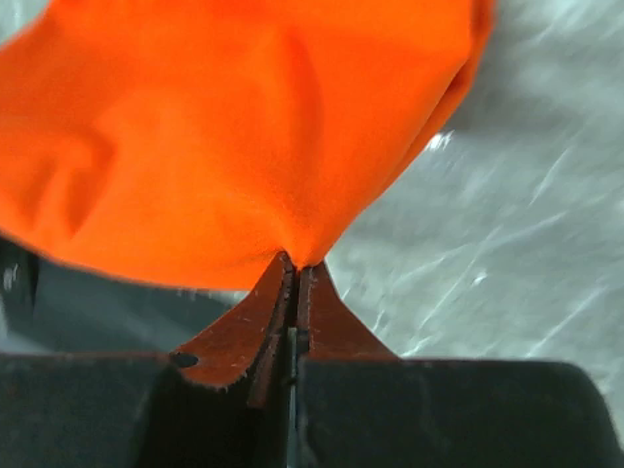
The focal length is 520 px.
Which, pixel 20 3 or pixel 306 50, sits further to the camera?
pixel 20 3

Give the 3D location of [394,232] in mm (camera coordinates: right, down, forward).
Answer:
(44, -1, 277)

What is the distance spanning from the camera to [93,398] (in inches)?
1.30

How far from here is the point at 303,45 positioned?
0.239 m

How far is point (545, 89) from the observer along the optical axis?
0.715 ft

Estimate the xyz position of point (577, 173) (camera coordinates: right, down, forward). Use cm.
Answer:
(11.7, -2.7, 22.5)

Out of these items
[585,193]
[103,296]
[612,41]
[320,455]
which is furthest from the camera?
[103,296]

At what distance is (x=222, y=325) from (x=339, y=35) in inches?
7.09

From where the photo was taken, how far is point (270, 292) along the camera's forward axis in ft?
0.363

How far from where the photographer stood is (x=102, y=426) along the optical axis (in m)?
0.032

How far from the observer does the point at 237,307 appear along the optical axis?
0.339 ft

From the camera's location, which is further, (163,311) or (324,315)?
(163,311)

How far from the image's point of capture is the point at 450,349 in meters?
0.290

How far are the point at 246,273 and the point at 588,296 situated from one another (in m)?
0.171

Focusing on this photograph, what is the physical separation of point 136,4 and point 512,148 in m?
0.211

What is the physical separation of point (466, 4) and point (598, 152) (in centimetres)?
8.5

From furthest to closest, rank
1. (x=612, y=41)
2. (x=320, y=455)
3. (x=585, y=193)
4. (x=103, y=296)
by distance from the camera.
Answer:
(x=103, y=296)
(x=585, y=193)
(x=612, y=41)
(x=320, y=455)

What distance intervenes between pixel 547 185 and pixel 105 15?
0.249 metres

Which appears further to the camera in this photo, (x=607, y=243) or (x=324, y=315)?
(x=607, y=243)

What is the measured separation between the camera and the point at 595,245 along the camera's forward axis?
234 mm

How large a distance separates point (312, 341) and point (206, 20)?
0.223m

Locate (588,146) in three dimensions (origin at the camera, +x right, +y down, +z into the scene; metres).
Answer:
(0.119, -0.038, 0.219)

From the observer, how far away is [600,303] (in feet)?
0.797
